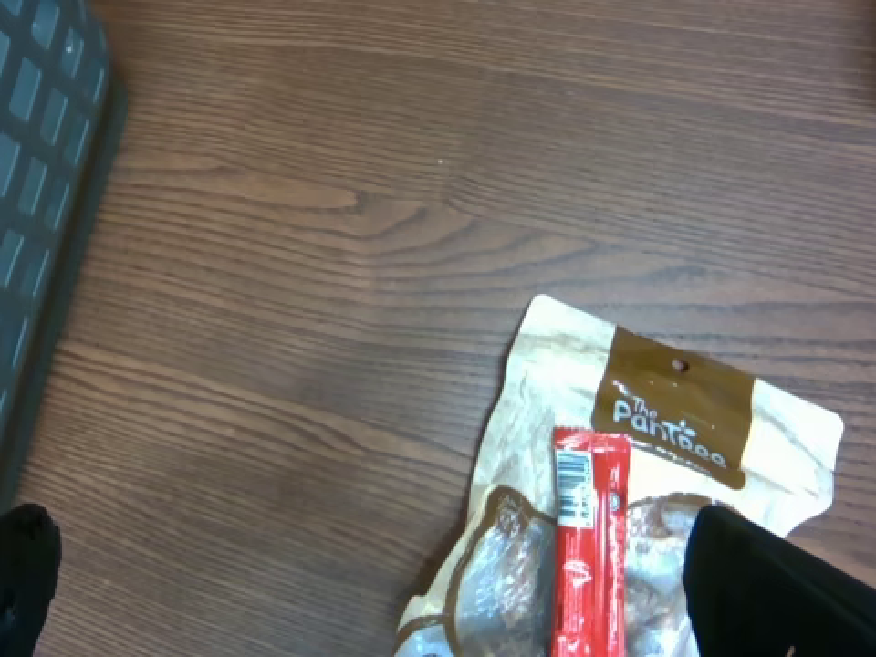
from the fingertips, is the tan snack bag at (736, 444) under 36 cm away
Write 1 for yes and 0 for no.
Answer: 1
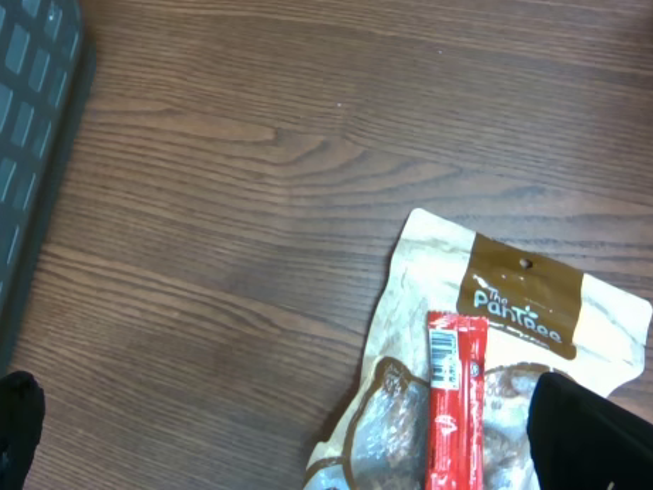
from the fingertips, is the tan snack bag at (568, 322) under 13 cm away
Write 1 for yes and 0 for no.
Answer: 0
